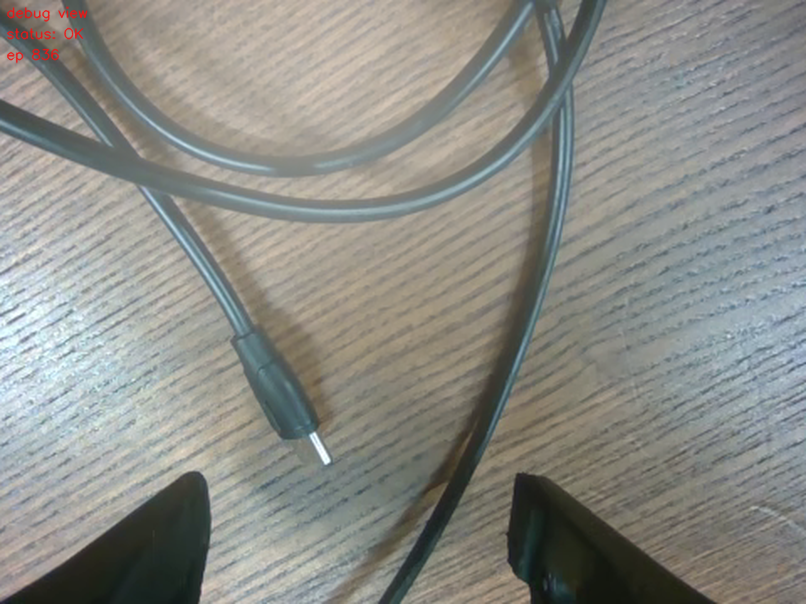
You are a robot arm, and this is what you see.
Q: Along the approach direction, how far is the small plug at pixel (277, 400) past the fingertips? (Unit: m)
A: around 0.011 meters
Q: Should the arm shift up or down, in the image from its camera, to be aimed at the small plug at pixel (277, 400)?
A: up
